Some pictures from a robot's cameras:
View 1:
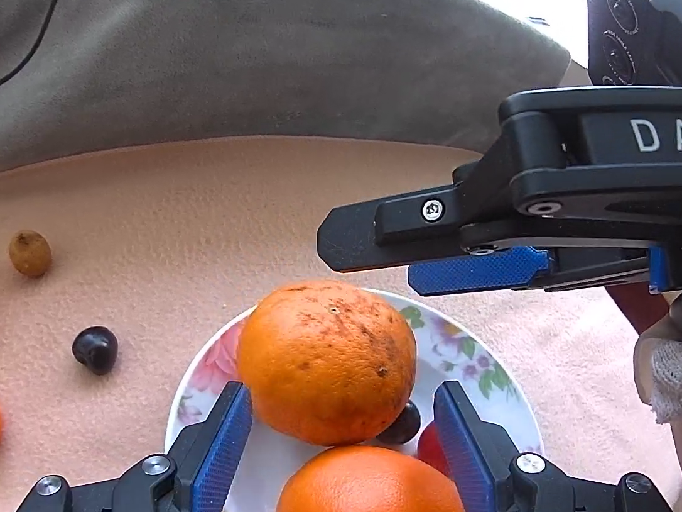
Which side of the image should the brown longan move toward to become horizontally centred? right
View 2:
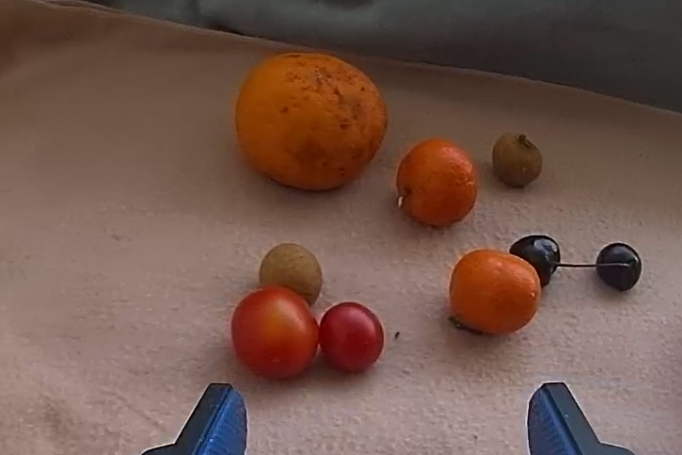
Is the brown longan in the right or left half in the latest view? right
